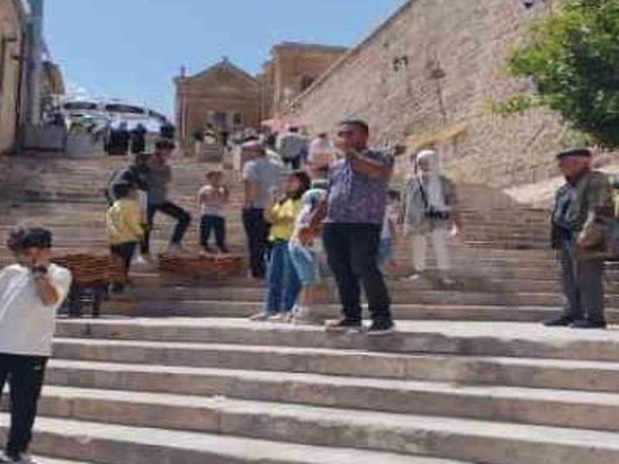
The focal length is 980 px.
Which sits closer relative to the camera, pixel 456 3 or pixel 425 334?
pixel 425 334

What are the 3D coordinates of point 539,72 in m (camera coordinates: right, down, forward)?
(2.51, -1.73, 10.61)

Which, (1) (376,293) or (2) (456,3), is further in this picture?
(2) (456,3)

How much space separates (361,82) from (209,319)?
81.9ft

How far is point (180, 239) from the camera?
10.6 metres

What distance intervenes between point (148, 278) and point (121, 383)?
3170 millimetres

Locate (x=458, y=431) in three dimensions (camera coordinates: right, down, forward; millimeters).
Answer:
(678, 910, 4451)

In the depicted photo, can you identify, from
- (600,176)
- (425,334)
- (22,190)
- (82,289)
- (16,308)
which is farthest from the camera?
(22,190)

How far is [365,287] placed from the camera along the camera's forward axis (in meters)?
5.99

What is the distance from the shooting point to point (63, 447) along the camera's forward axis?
17.2 ft

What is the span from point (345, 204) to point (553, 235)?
1979mm

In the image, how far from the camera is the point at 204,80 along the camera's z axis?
52277 mm

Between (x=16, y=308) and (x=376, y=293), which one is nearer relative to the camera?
(x=16, y=308)

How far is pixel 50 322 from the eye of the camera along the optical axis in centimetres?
492

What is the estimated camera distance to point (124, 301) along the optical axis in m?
8.66

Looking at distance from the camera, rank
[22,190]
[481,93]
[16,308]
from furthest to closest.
[481,93]
[22,190]
[16,308]

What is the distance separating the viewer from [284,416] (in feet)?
16.4

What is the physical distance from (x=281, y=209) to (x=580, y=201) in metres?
2.43

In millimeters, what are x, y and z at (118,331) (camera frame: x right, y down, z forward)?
(-1372, 715, 7116)

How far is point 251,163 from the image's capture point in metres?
9.73

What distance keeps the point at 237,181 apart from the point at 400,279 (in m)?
8.33

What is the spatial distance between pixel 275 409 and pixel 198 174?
12.4 metres

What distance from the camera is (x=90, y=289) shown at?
8.11 metres
